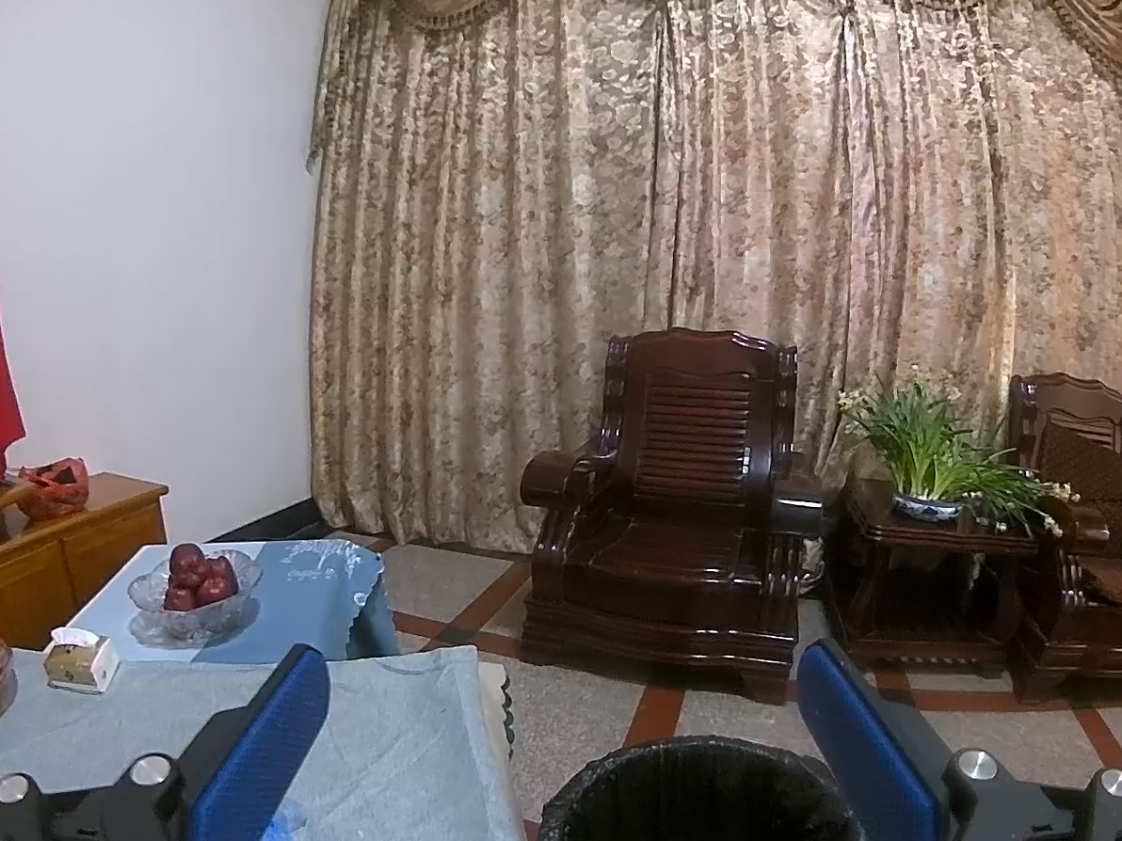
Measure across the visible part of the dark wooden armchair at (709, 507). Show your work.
Actual size ≈ 81.1 cm
Endpoints: (524, 476), (817, 526)
Size in pixels = √((817 − 524)² + (526 − 476)²) = 297 px
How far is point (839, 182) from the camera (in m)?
1.871
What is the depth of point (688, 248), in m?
2.066
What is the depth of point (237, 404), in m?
2.293
